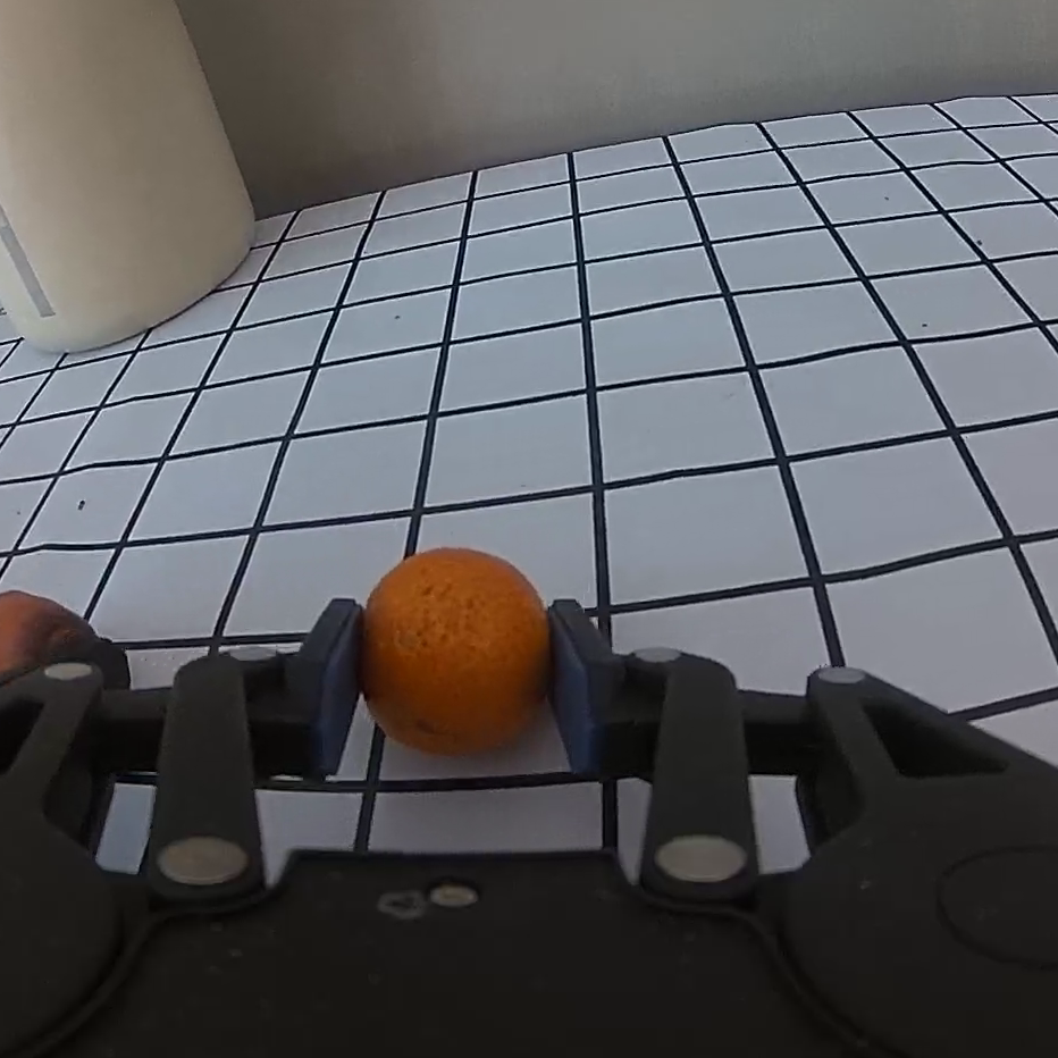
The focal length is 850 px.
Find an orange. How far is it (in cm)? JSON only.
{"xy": [453, 623], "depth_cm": 12.5}
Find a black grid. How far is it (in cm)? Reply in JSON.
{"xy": [989, 403], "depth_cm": 19.3}
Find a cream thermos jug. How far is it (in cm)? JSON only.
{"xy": [43, 50], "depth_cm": 28.5}
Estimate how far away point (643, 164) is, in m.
0.366
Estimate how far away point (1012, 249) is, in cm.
24.3
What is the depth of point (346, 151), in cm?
43.5
